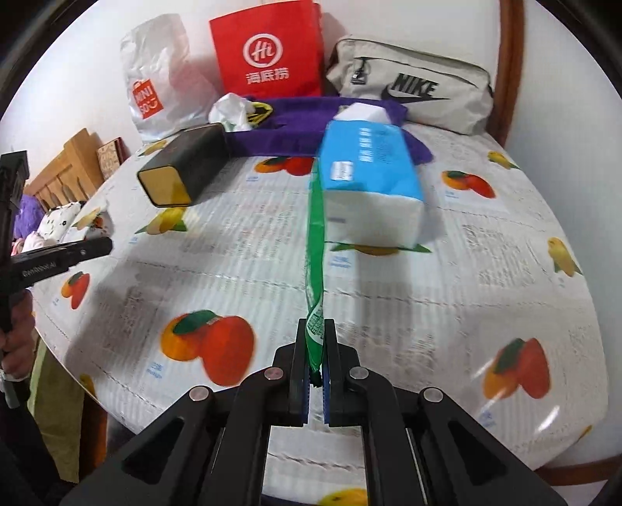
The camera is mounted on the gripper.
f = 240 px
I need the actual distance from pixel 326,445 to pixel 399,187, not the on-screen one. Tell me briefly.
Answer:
They're about 18.0 centimeters apart.
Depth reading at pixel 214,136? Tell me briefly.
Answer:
About 26.9 centimeters from the camera.
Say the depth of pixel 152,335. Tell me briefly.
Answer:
Approximately 16.0 centimeters.
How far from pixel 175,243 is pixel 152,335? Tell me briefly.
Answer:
10.4 centimeters
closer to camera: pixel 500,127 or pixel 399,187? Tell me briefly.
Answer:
I'd say pixel 399,187.
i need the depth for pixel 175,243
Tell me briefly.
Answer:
It's about 22.3 centimeters away.
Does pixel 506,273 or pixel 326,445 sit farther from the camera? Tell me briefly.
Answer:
That's pixel 506,273.
